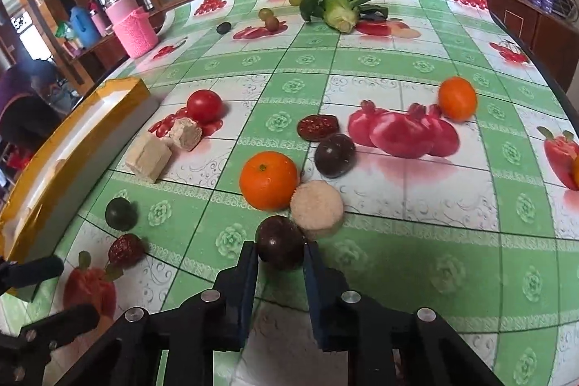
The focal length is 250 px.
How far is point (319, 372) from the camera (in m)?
0.093
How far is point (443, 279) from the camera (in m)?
0.104
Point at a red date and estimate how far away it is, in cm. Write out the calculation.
Location: (314, 127)
Endpoints: (297, 127), (339, 127)
Size in the image = 339 - 297 = 42 px
Real size ≈ 2.9 cm
Distance from the camera = focal length · real size / size in the image = 250 · 2.9 / 42 = 17.3 cm
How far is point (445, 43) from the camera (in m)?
0.225
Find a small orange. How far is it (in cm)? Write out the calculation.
Location: (269, 179)
Endpoints: (255, 208), (280, 153)
Size in the image = √((280 - 255)² + (208 - 153)²) = 60 px
Real size ≈ 3.4 cm
Distance from the camera = focal length · real size / size in the image = 250 · 3.4 / 60 = 14.2 cm
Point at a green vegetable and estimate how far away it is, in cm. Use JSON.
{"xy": [337, 2], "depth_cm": 25.5}
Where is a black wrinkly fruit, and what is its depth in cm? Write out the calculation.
Location: (335, 157)
Endpoints: (316, 168), (353, 144)
Size in the image = √((353 - 316)² + (168 - 144)²) = 44 px
Real size ≈ 2.7 cm
Distance from the camera = focal length · real size / size in the image = 250 · 2.7 / 44 = 15.3 cm
